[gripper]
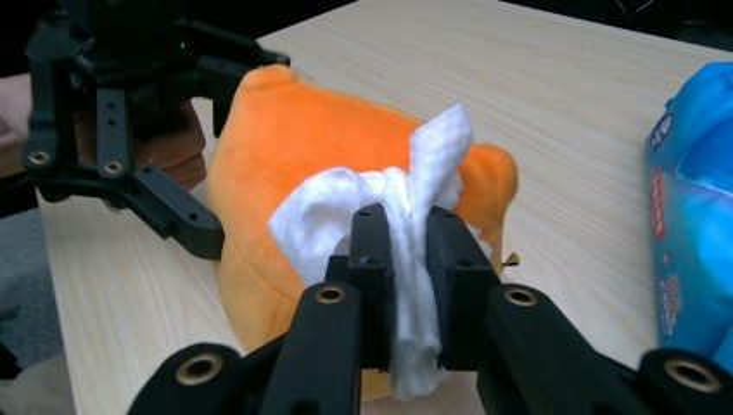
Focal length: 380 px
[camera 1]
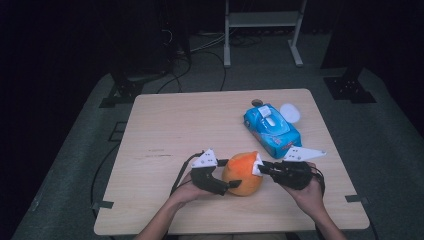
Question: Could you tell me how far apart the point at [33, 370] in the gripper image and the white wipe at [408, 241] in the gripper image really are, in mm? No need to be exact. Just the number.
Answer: 375

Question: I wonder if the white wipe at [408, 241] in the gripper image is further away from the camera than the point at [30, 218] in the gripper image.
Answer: no

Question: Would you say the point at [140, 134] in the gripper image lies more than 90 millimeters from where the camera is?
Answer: yes

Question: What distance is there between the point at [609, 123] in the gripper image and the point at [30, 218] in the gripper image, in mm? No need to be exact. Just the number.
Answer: 1788

